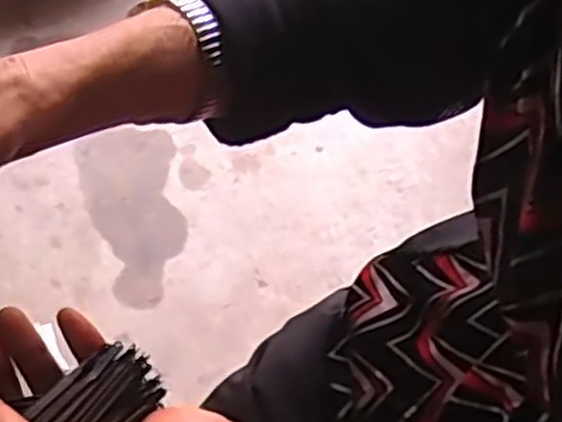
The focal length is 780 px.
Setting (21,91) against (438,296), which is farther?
(438,296)

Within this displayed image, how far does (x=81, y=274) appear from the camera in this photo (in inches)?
46.52

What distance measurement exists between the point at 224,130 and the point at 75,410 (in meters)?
0.18

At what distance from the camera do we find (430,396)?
42.2cm

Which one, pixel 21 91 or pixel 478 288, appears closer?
pixel 21 91

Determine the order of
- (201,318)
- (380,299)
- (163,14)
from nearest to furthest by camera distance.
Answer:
(163,14)
(380,299)
(201,318)

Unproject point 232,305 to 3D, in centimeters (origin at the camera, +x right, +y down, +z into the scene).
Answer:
(-7.4, 14.1, 115.6)

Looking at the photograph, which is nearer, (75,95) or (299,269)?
(75,95)

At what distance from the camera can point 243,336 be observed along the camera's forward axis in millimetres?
1141

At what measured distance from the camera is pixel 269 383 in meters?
0.51

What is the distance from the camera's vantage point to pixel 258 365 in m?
0.53

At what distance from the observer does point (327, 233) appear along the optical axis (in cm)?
125.5

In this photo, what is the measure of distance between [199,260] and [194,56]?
2.821 ft

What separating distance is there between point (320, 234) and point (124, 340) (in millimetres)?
358

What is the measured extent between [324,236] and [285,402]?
29.90 inches

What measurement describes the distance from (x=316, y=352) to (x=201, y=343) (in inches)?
24.97

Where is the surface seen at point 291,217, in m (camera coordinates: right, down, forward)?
(0.015, 0.010, 1.264)

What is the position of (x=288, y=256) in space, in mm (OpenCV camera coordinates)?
(10, 72, 1229)

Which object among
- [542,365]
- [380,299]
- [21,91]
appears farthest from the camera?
[380,299]

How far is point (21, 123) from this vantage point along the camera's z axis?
291 mm

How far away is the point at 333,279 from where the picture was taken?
3.982 feet

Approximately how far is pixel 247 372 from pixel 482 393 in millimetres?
189

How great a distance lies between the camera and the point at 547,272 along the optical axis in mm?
312
